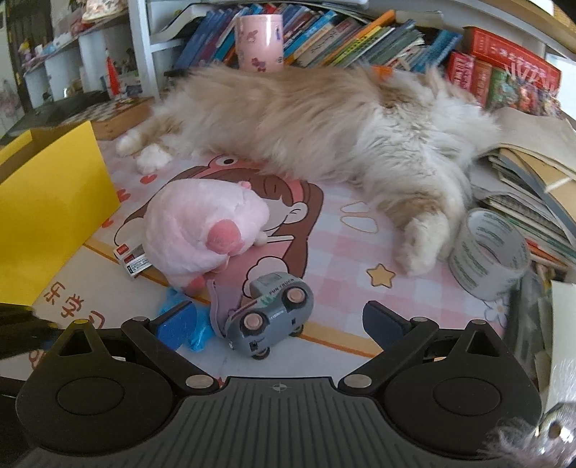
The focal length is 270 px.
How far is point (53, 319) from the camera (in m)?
0.179
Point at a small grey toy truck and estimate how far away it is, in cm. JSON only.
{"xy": [270, 317], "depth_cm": 15.0}
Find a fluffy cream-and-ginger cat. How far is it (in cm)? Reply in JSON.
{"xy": [324, 119], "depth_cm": 26.0}
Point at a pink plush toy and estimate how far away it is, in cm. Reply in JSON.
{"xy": [202, 230], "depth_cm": 15.7}
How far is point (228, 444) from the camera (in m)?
0.038
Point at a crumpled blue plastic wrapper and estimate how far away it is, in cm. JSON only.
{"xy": [184, 322], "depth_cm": 11.2}
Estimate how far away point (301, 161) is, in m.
0.288
